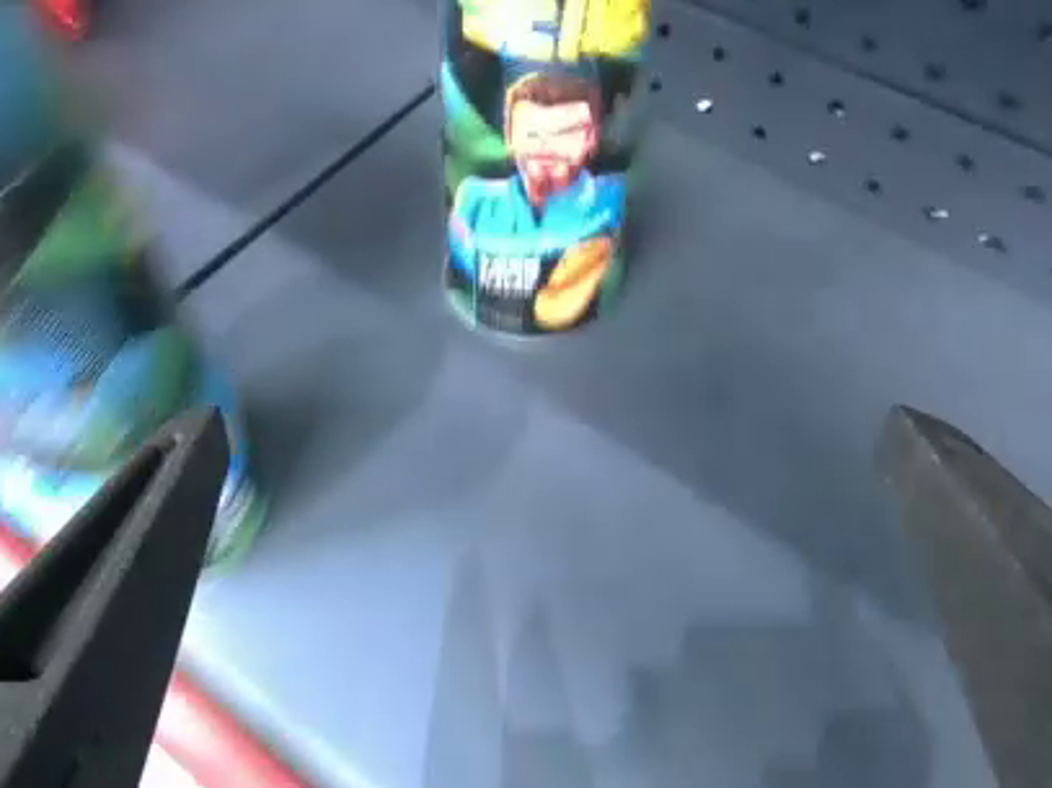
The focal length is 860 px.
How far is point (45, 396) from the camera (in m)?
0.166
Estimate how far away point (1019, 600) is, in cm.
9.1
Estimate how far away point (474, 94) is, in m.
0.219
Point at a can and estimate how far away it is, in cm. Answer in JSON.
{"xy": [541, 55], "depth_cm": 20.3}
